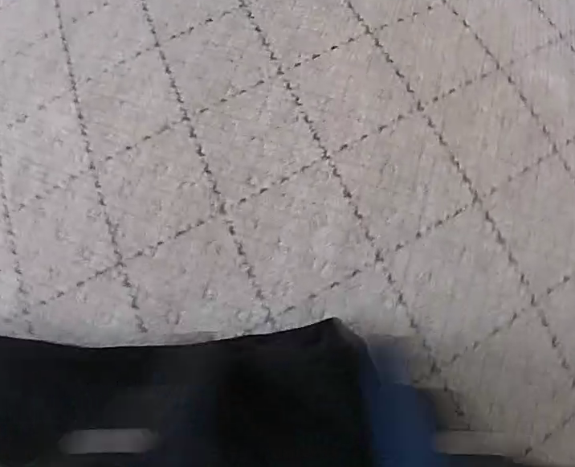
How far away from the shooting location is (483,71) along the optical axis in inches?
7.25

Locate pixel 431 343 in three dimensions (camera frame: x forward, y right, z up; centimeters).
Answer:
(15.2, 4.6, -3.6)

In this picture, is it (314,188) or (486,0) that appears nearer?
(314,188)

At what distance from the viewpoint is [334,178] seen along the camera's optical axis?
171 millimetres

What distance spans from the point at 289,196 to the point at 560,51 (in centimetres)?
14.1

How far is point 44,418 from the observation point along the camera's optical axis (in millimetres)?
128

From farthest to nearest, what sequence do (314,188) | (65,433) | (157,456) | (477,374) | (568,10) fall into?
(568,10) → (314,188) → (477,374) → (65,433) → (157,456)

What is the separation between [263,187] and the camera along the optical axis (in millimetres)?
171

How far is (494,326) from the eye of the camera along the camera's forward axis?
0.500 ft

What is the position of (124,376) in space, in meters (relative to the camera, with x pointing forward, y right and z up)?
(0.146, -0.051, -0.045)

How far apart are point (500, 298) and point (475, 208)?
33 millimetres

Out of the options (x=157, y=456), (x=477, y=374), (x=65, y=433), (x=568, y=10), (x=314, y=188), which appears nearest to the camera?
(x=157, y=456)

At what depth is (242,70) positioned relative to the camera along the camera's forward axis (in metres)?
0.19

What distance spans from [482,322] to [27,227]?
0.17m

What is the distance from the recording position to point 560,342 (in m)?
0.15

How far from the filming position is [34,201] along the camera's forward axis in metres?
0.17

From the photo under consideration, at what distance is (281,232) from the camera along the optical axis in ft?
0.54

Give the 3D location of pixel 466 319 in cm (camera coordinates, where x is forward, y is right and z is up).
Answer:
(15.4, 5.9, -2.8)

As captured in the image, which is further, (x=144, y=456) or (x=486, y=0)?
(x=486, y=0)

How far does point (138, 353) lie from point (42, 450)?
0.04 m

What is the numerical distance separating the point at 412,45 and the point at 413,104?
0.098 ft

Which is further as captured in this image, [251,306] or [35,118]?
[35,118]

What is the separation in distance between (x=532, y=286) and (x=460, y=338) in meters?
0.03
